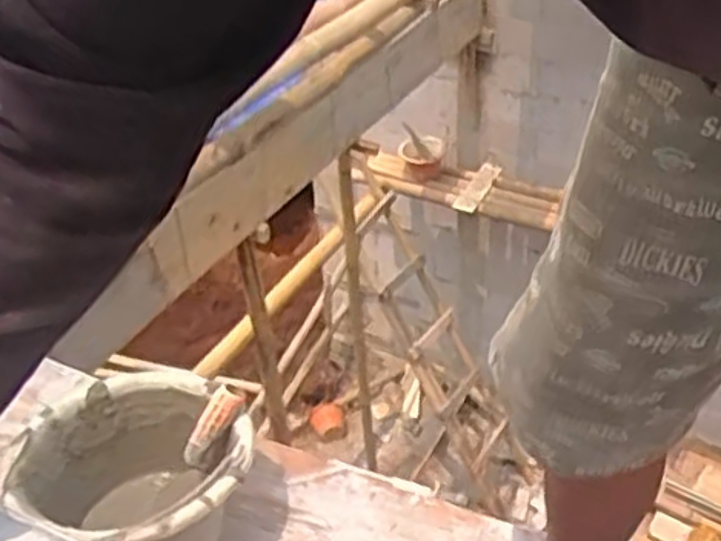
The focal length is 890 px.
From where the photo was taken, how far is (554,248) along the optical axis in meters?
0.66

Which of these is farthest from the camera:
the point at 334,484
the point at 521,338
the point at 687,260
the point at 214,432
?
the point at 334,484

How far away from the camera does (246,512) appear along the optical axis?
1116mm

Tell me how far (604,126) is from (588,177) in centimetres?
3.9

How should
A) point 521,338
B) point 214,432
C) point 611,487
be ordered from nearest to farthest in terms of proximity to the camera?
point 521,338 → point 611,487 → point 214,432

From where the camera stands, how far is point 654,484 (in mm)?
737

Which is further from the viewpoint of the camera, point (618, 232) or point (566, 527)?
point (566, 527)

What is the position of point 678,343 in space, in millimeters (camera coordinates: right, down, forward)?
(212, 49, 570)

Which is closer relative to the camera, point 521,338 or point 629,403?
point 629,403

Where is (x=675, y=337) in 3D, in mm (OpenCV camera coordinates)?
(208, 44, 564)

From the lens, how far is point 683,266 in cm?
53.5

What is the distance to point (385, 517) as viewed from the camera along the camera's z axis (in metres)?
1.10

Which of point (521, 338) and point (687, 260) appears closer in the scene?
point (687, 260)

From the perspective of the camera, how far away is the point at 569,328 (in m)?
0.60

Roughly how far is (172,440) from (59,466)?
4.95 inches

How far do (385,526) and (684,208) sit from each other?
2.265 feet

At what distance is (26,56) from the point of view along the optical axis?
1.108 feet

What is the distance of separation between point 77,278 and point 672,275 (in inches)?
13.77

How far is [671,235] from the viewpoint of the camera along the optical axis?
531mm

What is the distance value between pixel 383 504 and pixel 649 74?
2.455 feet

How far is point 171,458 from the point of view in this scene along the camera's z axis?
3.577 ft

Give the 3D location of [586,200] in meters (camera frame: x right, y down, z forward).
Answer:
(0.148, -0.046, 0.568)

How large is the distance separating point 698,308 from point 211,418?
0.62 m
